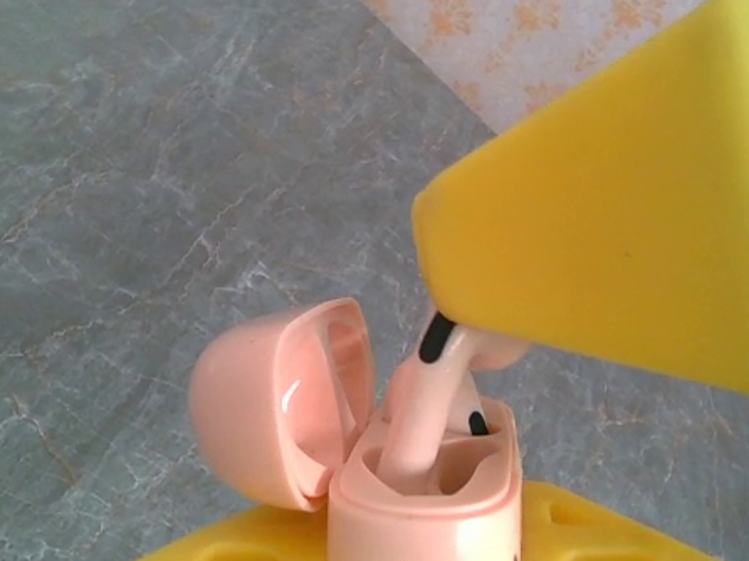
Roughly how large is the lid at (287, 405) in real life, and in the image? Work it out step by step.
Physical span: about 2.1 cm
Opposite edges: (266, 318), (312, 509)
Apparent span = sqrt((312 - 266)^2 + (509 - 318)^2) = 196 px
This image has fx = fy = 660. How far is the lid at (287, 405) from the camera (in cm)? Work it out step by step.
Depth = focal length * physical span / apparent span = 660 * 2.1 / 196 = 7.1 cm
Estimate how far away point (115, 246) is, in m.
0.305
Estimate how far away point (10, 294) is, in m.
0.262
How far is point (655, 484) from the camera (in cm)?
41.9
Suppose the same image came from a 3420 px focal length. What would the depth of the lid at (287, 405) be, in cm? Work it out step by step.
Depth = focal length * physical span / apparent span = 3420 * 2.1 / 196 = 36.6 cm
